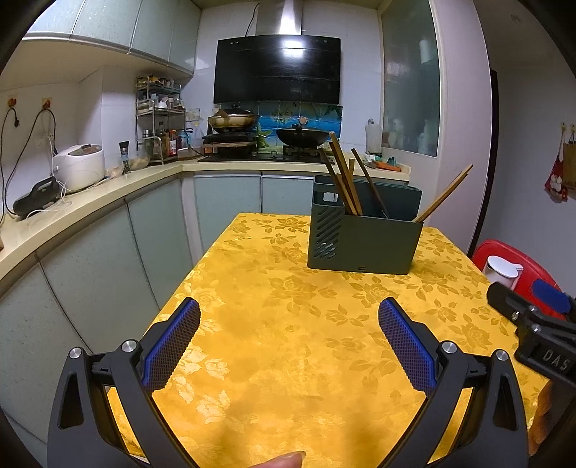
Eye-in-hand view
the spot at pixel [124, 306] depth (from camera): 65 centimeters
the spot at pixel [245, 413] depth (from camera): 17 centimeters
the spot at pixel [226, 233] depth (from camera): 54 centimeters
